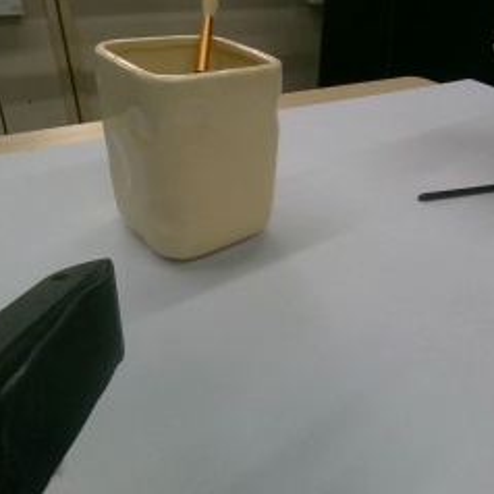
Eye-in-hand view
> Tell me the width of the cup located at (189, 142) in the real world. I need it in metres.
About 0.099 metres.
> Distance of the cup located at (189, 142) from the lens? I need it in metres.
About 0.224 metres.
